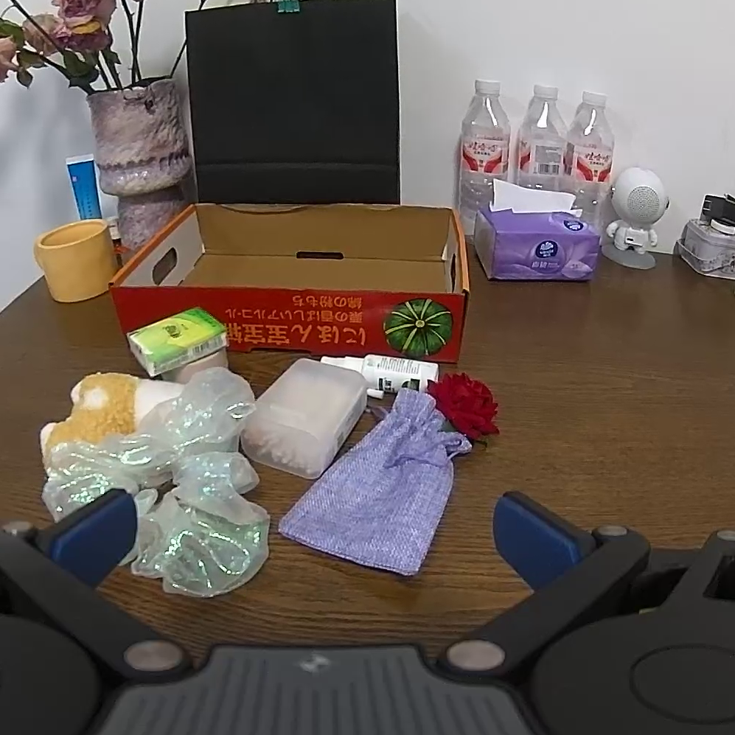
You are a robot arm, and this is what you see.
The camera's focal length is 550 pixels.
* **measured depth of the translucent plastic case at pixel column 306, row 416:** 37 centimetres.
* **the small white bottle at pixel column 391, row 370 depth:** 44 centimetres.
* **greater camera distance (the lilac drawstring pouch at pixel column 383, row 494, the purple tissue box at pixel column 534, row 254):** The purple tissue box.
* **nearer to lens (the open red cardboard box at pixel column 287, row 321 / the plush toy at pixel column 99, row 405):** The plush toy.
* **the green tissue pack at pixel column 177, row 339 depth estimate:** 41 centimetres.
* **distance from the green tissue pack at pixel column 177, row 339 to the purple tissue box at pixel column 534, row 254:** 42 centimetres.
